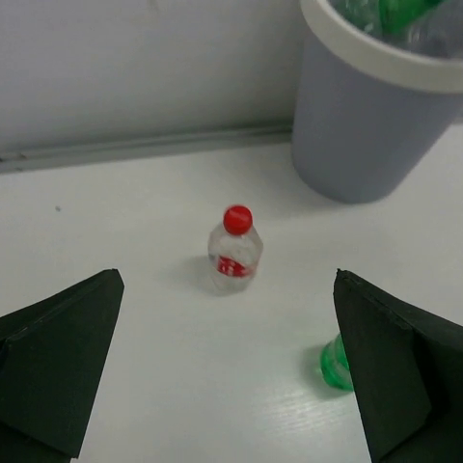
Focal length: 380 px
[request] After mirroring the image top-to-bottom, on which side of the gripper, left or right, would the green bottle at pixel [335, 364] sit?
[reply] Right
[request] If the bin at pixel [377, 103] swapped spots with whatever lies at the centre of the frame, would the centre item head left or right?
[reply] Right
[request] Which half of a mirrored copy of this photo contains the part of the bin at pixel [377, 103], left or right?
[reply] Left
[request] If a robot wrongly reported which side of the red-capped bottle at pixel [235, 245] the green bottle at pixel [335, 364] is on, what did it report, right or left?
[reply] Left
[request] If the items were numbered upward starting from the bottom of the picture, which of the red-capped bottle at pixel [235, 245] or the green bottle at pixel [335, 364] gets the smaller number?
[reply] The green bottle
